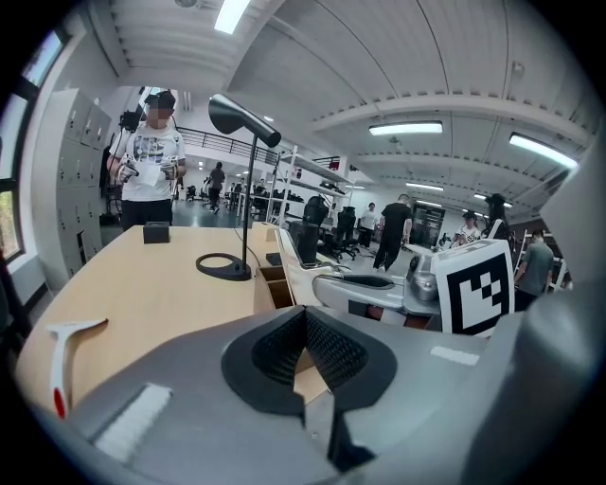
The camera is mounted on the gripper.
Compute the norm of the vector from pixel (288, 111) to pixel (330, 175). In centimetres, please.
Just about 422.9 centimetres.
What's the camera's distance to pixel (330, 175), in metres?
Close to 7.931 metres.
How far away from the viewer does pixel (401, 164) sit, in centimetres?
Looks like 843.1 centimetres.
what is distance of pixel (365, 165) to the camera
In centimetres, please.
Roughly 1018.9 centimetres from the viewpoint.
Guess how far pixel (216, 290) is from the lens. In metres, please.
Close to 0.829 metres.
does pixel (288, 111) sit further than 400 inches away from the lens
no
